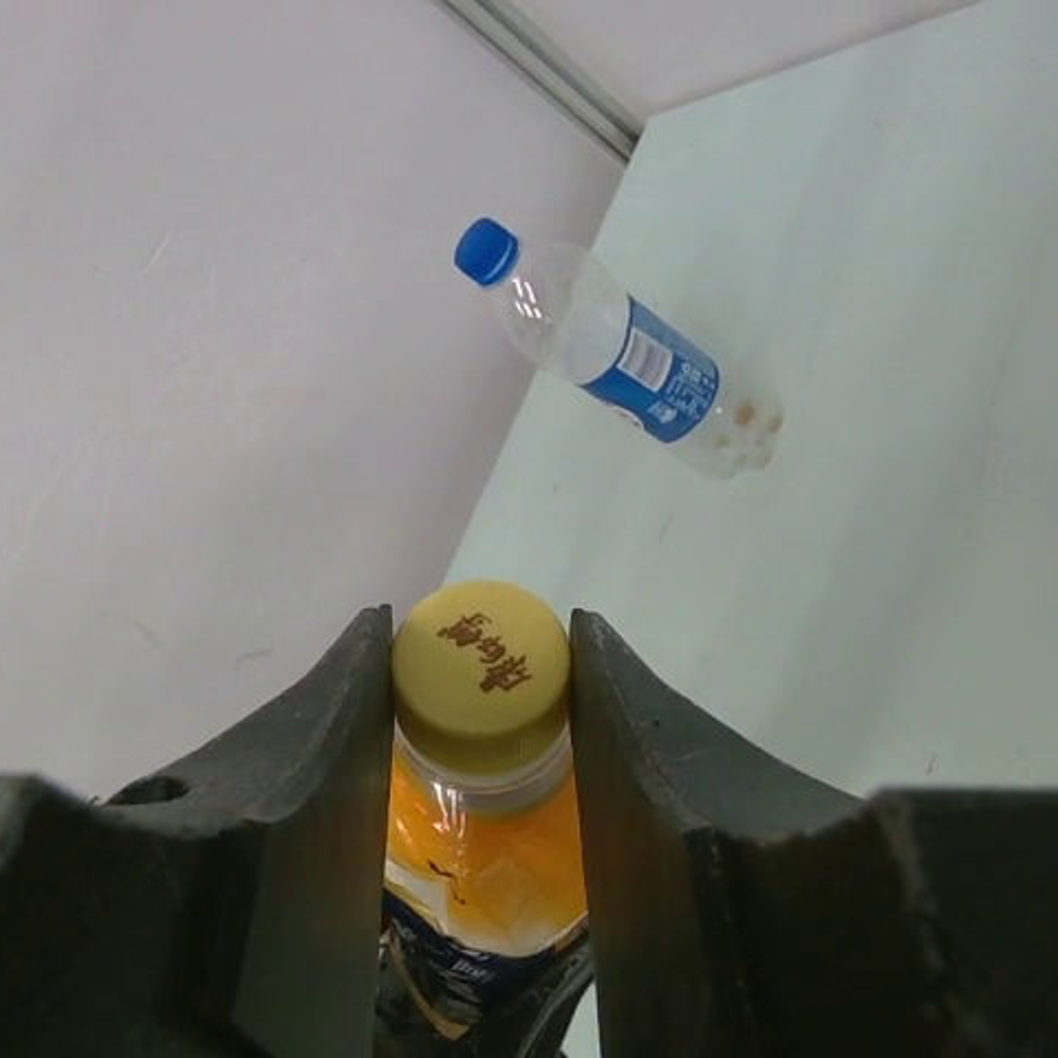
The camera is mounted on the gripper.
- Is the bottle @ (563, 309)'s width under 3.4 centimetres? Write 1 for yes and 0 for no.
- 0
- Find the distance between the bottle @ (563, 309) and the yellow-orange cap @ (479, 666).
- Approx. 35.1 centimetres.
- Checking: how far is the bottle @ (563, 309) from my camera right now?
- Approx. 45.3 centimetres.
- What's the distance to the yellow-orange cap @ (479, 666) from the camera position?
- Approx. 13.2 centimetres.
